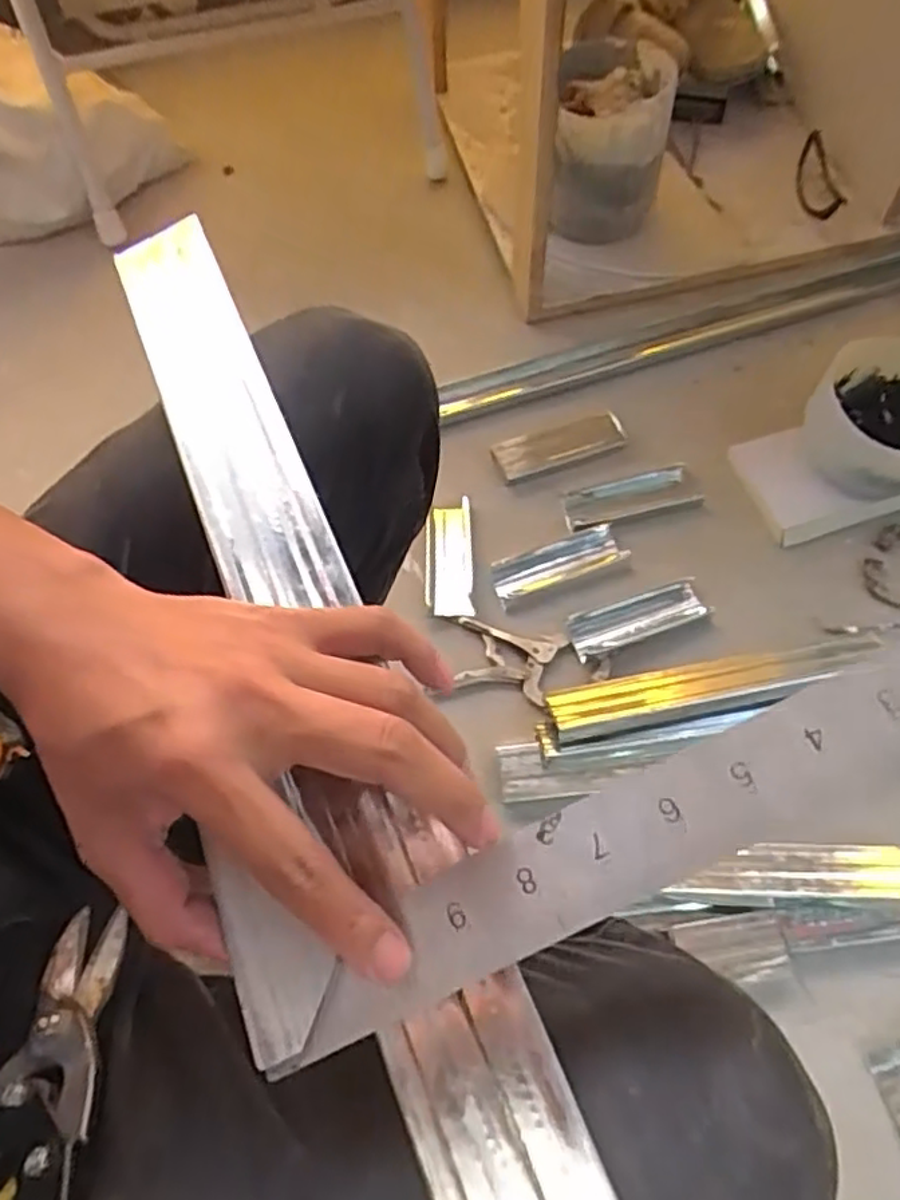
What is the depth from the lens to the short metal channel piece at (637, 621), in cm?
77.2
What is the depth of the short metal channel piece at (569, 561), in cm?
81.5
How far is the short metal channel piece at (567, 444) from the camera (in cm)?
87.3
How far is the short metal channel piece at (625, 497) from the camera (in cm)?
83.2
